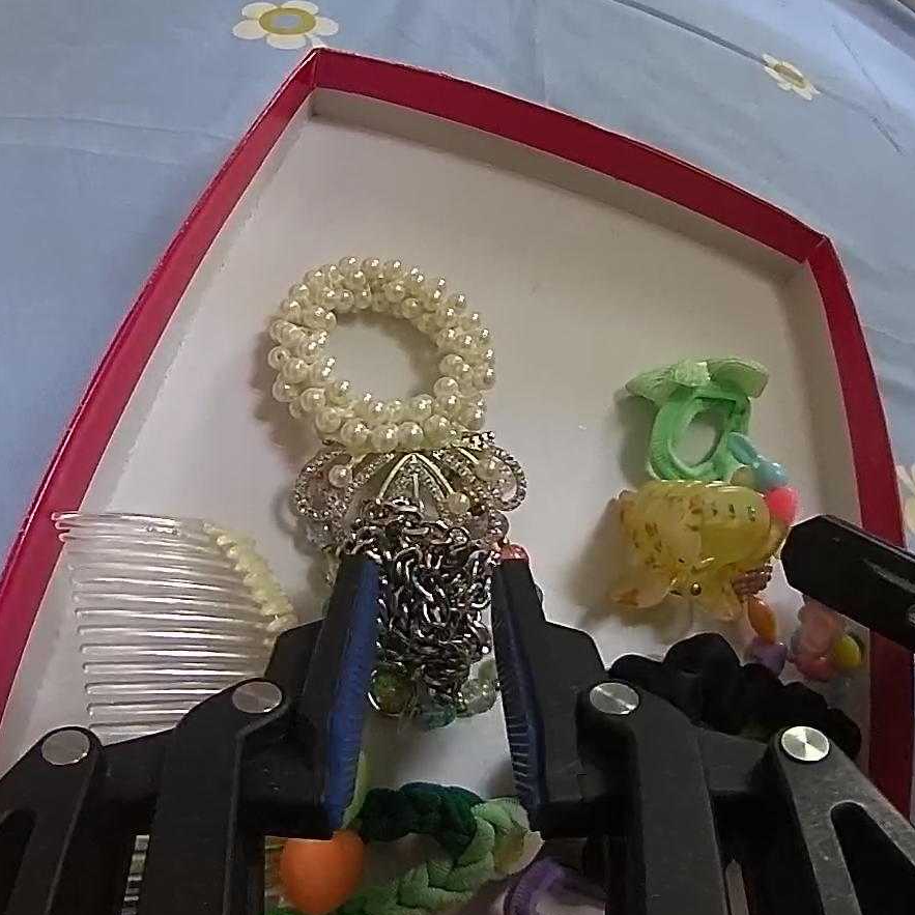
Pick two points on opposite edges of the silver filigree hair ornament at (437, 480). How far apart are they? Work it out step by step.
True size ≈ 5.2 cm
Endpoints: (299, 514), (516, 461)
Size in pixels = sqrt((516 - 299)^2 + (514 - 461)^2) = 223 px
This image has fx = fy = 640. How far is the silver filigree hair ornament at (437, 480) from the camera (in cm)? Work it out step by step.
Depth = focal length * true size / size in pixels = 640 * 5.2 / 223 = 14.9 cm
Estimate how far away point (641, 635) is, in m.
0.149
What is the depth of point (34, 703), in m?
0.107
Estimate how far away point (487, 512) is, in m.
0.145
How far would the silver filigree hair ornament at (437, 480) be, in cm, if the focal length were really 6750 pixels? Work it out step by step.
Depth = focal length * true size / size in pixels = 6750 * 5.2 / 223 = 157.4 cm
